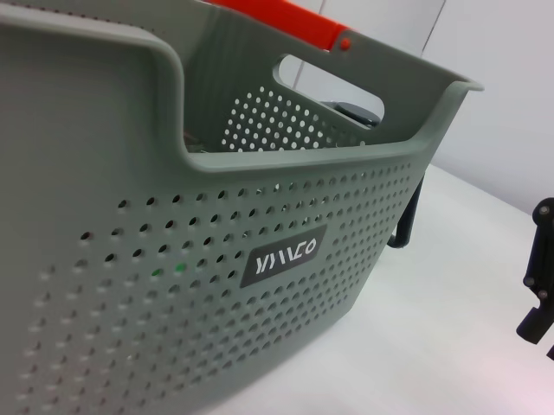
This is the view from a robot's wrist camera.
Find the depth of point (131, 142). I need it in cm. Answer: Looks like 15.0 centimetres.
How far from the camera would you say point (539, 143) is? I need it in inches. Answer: 33.2 inches, roughly.
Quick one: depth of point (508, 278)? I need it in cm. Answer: It's roughly 58.2 centimetres from the lens.
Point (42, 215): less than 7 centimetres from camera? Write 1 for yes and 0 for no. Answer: 0
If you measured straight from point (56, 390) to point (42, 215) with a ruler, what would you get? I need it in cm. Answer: That's roughly 7.6 centimetres.
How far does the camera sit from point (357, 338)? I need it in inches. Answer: About 15.4 inches.
